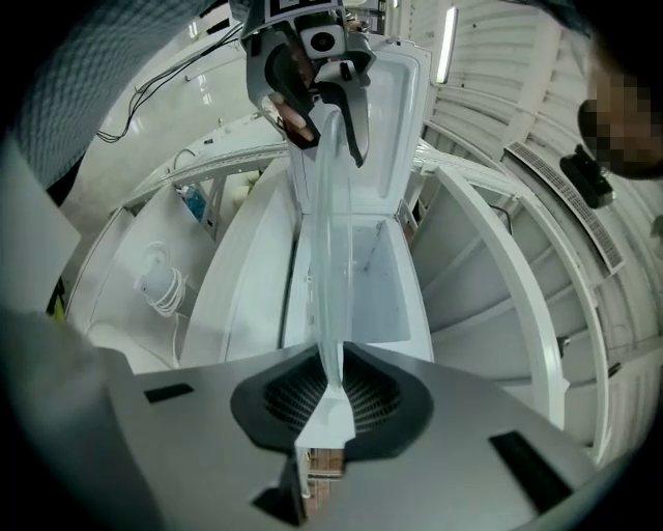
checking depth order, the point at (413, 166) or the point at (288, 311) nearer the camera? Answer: point at (288, 311)
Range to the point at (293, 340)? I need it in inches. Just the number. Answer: 9.2
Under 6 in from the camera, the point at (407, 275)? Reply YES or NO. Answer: NO.
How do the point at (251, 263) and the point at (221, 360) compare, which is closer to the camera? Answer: point at (221, 360)
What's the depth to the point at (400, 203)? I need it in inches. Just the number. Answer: 13.4
